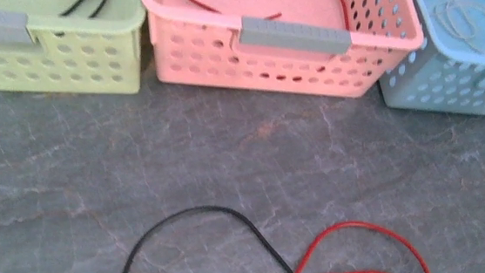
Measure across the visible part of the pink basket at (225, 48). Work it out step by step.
Real size ~ 20.4 cm
Edges: (150, 30), (421, 30)
Apparent size = 421 - 150 = 271 px
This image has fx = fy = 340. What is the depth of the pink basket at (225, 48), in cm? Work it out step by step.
Depth = focal length * real size / apparent size = 340 * 20.4 / 271 = 25.6 cm
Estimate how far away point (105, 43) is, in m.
0.220
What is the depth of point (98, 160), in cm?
25.6
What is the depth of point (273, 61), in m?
0.270
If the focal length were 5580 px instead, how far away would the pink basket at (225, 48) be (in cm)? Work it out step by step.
Depth = focal length * real size / apparent size = 5580 * 20.4 / 271 = 420.0 cm
